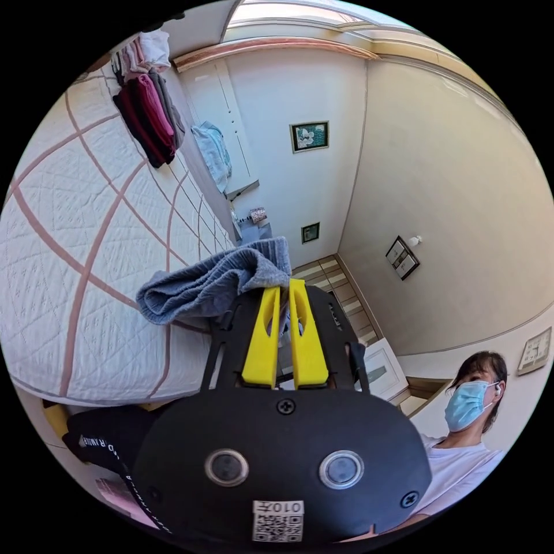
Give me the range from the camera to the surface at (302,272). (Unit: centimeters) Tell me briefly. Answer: The surface at (302,272) appears at a camera distance of 456.1 cm.
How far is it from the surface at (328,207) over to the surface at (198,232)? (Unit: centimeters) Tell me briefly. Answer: The 3D distance between the surface at (328,207) and the surface at (198,232) comes to 307.8 cm.
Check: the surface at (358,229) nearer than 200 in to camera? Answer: yes
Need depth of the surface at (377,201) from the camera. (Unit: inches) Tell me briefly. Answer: From the viewpoint of this photo, the surface at (377,201) is 89.5 in away.
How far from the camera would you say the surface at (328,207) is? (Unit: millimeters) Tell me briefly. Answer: The distance between the lens and the surface at (328,207) is 3041 mm.
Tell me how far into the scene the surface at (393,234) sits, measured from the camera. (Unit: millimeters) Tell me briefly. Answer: The surface at (393,234) has a depth from the camera of 2220 mm.
